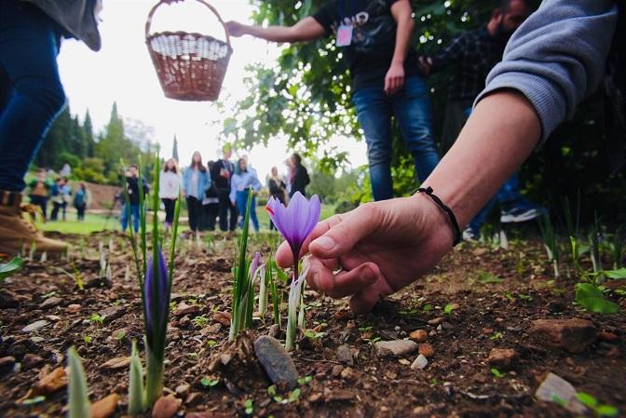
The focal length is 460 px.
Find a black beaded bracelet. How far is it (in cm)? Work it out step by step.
Pixel: (445, 210)
Edge pixels: (424, 187), (461, 236)
Apparent size = sqrt((461 - 424)^2 + (236 - 187)^2) = 61 px
Physical size: about 6.9 cm
Distance from the camera = focal length * physical size / apparent size = 460 * 6.9 / 61 = 52.0 cm
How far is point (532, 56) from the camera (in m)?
0.508
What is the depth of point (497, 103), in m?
0.513
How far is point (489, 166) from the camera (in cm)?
50.8
